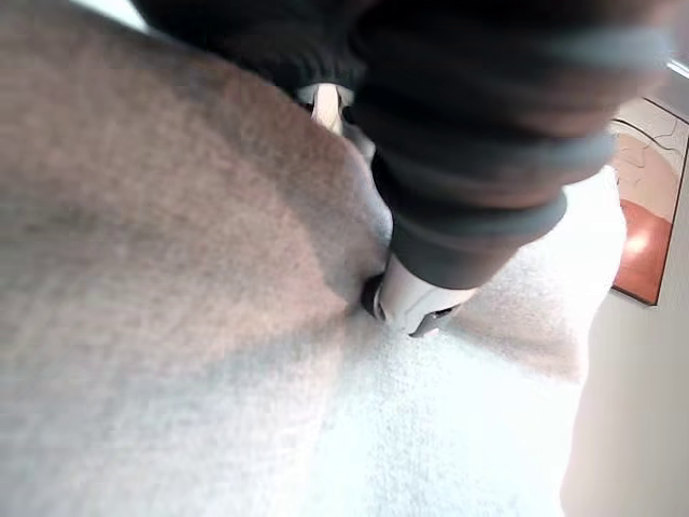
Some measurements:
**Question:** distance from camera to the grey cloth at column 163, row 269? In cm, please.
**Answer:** 7.7 centimetres

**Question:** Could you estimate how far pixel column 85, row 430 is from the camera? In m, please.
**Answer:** 0.062 metres

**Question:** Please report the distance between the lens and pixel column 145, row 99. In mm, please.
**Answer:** 73 millimetres

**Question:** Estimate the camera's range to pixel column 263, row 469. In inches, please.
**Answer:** 3.3 inches

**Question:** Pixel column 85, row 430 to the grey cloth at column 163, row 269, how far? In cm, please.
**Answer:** 3.5 centimetres

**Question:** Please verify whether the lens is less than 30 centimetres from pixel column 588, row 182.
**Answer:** Yes

